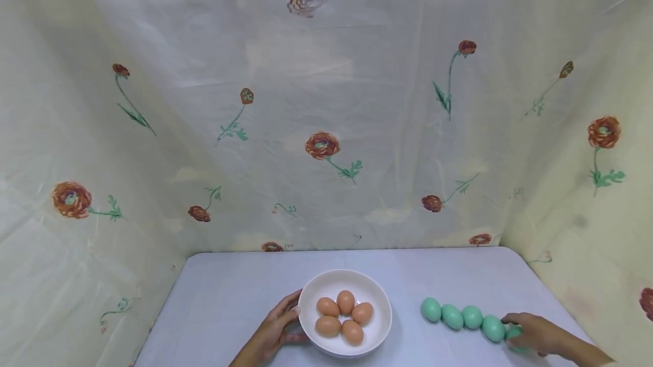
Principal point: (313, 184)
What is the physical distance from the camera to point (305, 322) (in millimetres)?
587

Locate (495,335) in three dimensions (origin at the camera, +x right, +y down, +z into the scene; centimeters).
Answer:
(40.3, 37.2, 57.7)

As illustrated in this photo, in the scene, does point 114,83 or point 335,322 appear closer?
point 114,83

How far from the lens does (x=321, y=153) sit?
1.853 feet

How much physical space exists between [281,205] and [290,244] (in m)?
0.185

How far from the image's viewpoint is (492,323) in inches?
23.10

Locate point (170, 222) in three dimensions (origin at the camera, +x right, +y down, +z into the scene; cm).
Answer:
(-37.6, 11.1, 68.5)

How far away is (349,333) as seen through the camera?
22.15 inches

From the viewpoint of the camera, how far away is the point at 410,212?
69.9 centimetres

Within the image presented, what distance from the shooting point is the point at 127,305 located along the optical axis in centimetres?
48.9

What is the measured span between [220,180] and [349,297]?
0.441 meters

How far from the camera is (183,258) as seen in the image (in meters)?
0.766

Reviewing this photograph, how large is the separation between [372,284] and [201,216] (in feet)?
1.582

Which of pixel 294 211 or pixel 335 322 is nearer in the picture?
pixel 335 322

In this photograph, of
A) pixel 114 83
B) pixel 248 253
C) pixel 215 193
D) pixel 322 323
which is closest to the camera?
pixel 114 83

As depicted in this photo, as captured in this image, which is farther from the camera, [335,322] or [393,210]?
[393,210]

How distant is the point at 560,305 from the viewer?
0.638m

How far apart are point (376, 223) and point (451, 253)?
269 millimetres

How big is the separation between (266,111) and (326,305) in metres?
0.499

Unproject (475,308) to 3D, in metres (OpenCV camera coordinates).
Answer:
(0.383, 0.325, 0.618)

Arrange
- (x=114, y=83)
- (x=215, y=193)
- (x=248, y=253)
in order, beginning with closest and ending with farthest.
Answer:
(x=114, y=83) → (x=215, y=193) → (x=248, y=253)

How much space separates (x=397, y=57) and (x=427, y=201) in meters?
0.393

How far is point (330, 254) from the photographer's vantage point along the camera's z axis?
80.3 cm
